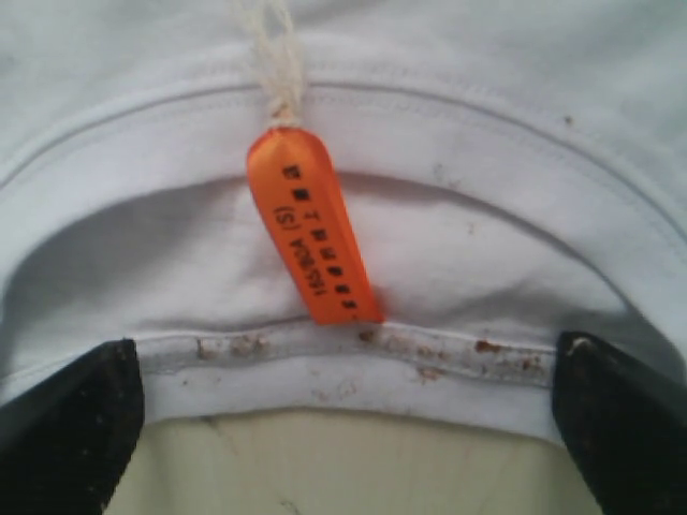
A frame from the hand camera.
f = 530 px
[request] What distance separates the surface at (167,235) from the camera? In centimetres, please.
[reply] 12.2 centimetres
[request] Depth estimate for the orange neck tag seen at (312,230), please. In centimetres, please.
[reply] 10.2 centimetres
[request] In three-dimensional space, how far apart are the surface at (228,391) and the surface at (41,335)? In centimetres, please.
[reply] 4.9 centimetres
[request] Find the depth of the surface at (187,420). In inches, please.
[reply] 5.6 inches
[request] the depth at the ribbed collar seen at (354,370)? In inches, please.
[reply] 5.1 inches
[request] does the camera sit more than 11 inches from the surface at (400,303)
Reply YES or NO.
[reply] NO
